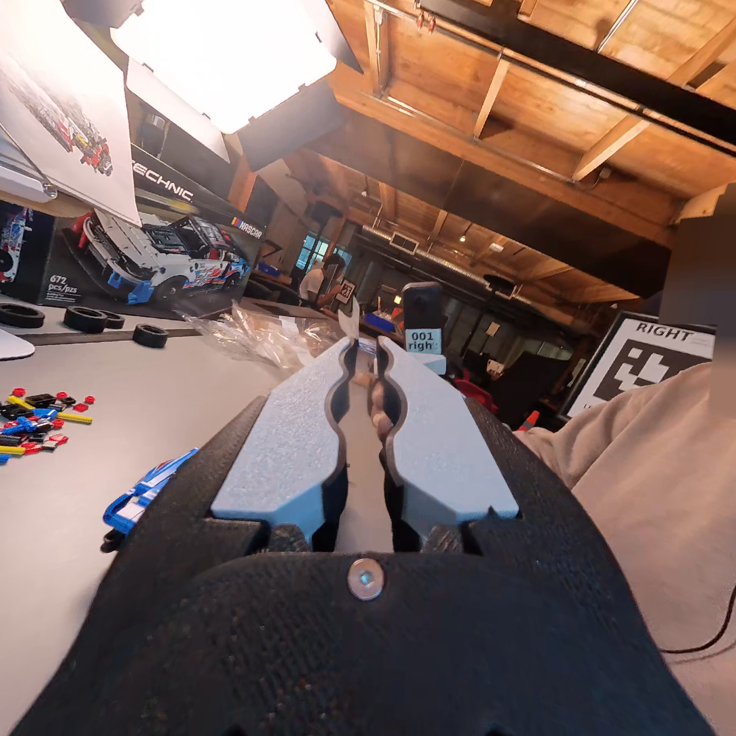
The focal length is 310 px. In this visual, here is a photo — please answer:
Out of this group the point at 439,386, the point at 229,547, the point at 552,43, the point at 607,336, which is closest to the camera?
the point at 229,547

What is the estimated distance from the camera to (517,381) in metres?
1.388

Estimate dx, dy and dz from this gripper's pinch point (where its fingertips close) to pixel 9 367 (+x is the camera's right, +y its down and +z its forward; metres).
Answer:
(-0.337, 0.014, 0.137)

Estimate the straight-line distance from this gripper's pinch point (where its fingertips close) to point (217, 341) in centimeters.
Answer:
54.4

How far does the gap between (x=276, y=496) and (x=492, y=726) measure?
1.89 inches

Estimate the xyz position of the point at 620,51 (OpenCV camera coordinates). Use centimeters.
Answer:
(191.8, -240.5, 235.0)

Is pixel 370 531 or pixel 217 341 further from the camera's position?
pixel 217 341

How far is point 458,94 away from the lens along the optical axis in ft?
11.158

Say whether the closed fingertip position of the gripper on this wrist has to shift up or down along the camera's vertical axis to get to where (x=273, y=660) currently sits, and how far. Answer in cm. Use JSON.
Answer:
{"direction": "down", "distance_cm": 5.4}

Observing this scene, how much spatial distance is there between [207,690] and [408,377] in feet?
0.270

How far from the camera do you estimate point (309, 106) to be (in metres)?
0.557

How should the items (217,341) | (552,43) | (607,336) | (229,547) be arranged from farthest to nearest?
(552,43)
(607,336)
(217,341)
(229,547)

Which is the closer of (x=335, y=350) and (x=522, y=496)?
(x=522, y=496)

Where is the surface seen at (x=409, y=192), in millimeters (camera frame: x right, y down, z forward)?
(574, -2421, 4264)

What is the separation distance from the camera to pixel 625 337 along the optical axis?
2.329ft

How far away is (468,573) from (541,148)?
4.755 meters

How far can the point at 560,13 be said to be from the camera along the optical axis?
227.4 cm

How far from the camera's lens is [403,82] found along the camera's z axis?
11.772 ft

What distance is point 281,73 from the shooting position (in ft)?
1.697

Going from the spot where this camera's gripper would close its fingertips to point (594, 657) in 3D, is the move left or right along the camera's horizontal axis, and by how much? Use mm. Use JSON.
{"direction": "right", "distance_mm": 31}

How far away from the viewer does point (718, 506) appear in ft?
0.737

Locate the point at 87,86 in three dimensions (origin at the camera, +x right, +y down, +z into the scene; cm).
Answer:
(-31.5, -31.6, 34.6)

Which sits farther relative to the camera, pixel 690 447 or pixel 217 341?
pixel 217 341

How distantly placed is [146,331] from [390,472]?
20.38 inches

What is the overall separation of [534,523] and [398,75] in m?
4.856

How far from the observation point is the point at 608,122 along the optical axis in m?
2.964

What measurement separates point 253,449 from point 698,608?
0.301m
